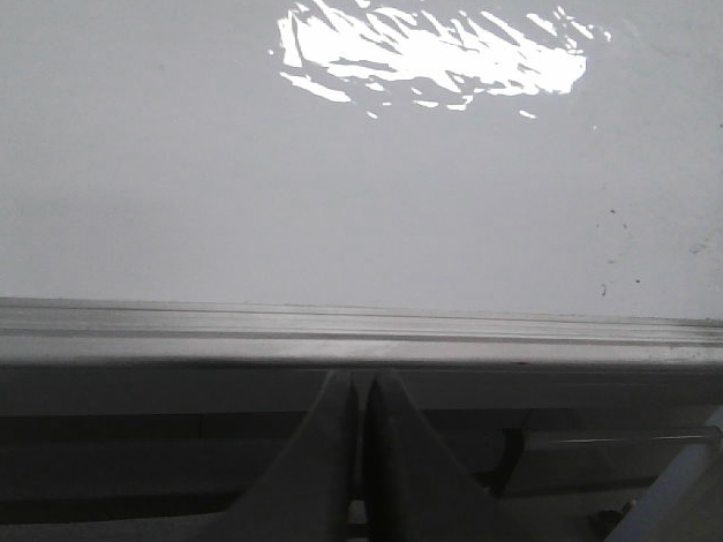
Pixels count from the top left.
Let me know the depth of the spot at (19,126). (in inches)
Roughly 6.9 in from the viewpoint.
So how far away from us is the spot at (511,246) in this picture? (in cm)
Estimated at 21.6 cm.
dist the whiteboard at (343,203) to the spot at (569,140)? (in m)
Looks like 0.097 m.
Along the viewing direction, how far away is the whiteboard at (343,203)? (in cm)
It's 20.0 cm away.
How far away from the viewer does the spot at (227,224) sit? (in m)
About 0.190 m.
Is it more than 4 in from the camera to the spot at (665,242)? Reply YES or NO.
YES
